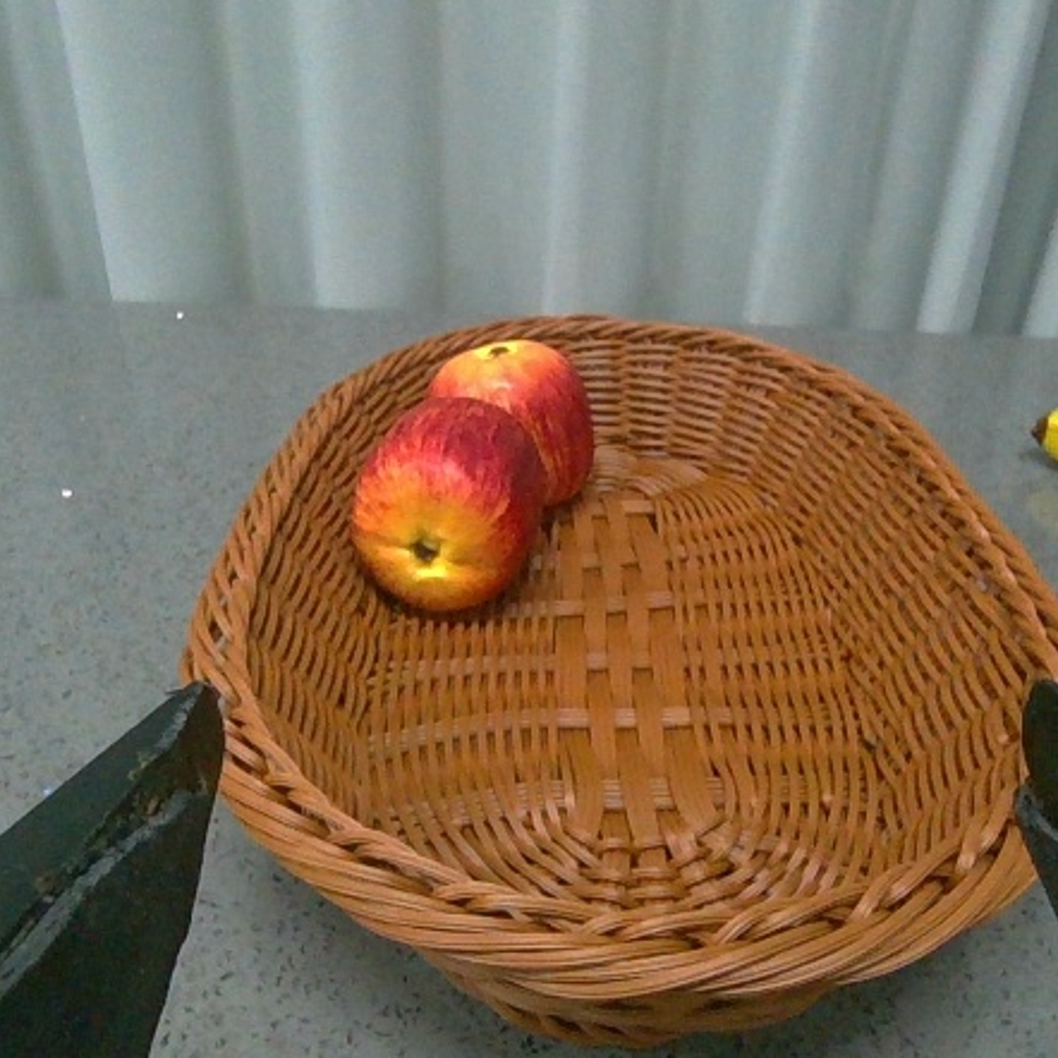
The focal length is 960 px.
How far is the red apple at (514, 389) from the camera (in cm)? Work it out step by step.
Actual size ~ 6.8 cm
Opposite edges: (471, 349), (593, 464)
Size in the image = sqrt((593 - 471)**2 + (464 - 349)**2) = 168 px
Distance = focal length * actual size / size in the image = 960 * 6.8 / 168 = 38.9 cm
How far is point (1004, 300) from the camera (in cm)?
67.6
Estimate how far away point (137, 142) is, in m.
0.631
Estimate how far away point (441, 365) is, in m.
0.425
